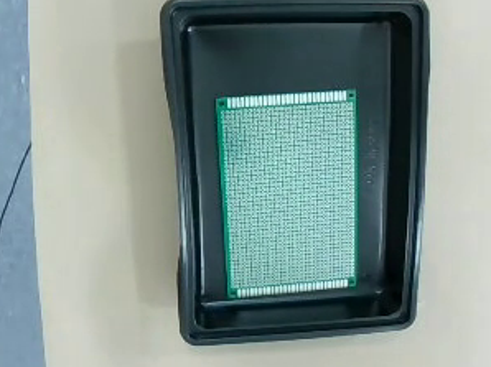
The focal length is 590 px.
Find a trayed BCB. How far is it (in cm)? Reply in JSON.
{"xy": [289, 193], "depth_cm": 33.3}
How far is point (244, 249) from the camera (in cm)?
34.4
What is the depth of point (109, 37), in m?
0.312
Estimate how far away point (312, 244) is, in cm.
34.2
